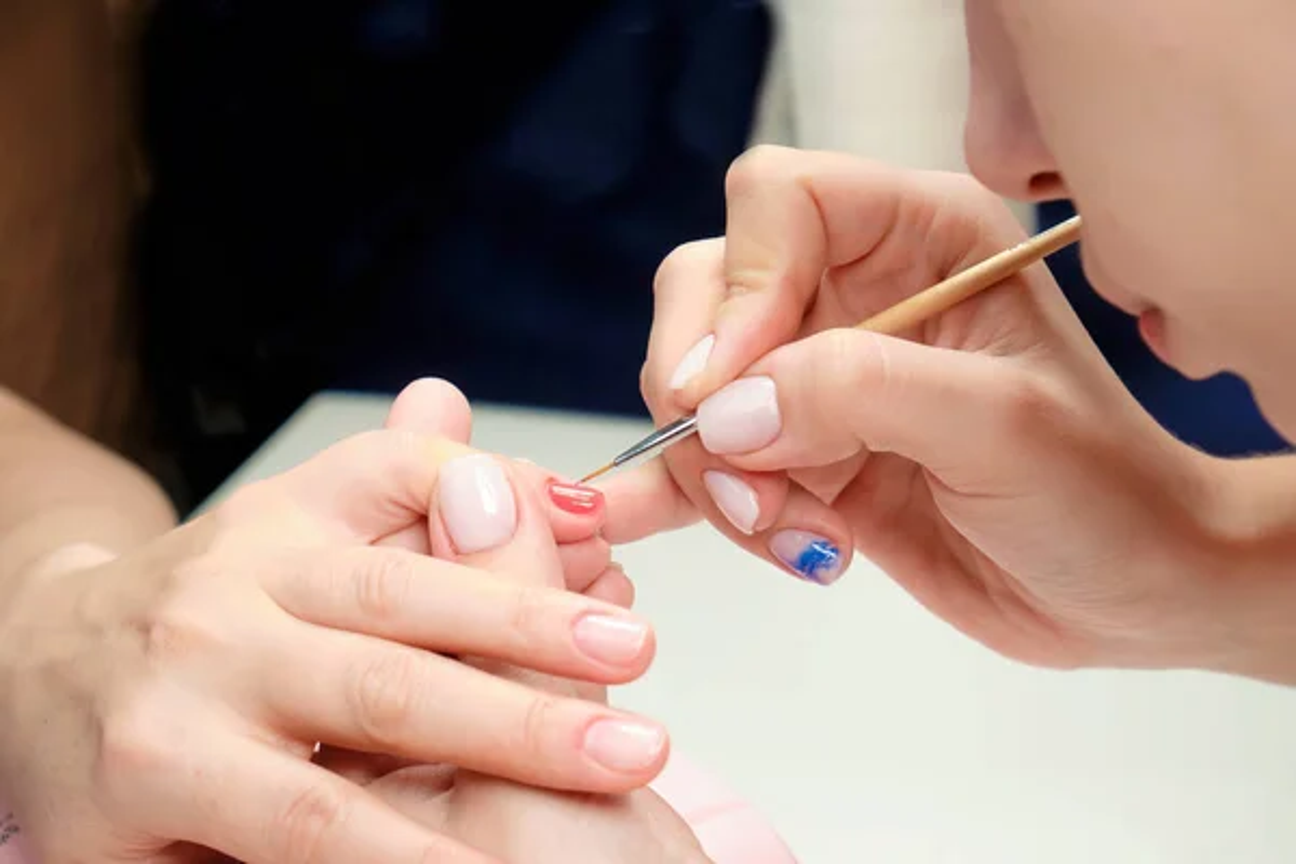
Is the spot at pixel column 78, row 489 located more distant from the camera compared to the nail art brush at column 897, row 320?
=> Yes.
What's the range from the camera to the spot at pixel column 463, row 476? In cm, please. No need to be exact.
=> Depth: 37 centimetres.
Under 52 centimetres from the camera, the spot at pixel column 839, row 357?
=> Yes.
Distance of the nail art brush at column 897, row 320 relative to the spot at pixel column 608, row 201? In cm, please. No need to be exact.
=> About 20 centimetres apart.
